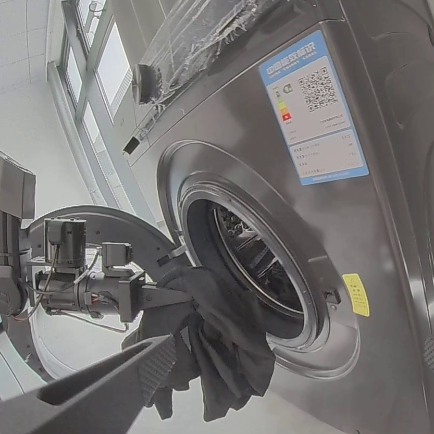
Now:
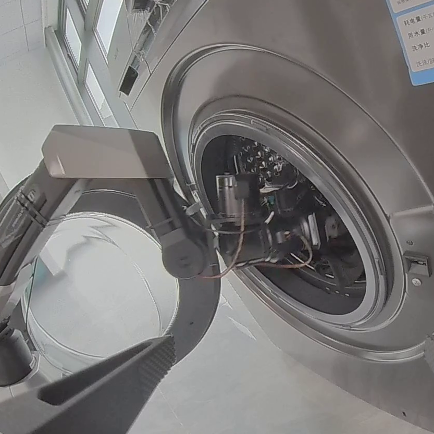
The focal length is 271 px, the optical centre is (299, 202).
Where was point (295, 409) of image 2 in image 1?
[266, 432]
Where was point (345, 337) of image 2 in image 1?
[295, 359]
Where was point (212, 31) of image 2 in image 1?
[193, 132]
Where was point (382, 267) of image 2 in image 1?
[310, 298]
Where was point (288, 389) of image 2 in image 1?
[260, 415]
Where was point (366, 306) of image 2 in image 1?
[305, 330]
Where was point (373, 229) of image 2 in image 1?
[300, 270]
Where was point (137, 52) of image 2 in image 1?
[140, 128]
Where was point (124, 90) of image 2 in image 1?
[128, 151]
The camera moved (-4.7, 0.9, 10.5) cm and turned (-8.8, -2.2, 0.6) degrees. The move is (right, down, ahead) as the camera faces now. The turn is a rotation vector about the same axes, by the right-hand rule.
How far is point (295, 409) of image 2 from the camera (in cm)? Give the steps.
Same point in image 1: (266, 432)
Lens distortion: too large to triangulate
Depth ~ 54.5 cm
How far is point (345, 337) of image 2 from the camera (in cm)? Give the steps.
Same point in image 1: (295, 359)
Lens distortion: too large to triangulate
Depth ~ 37.3 cm
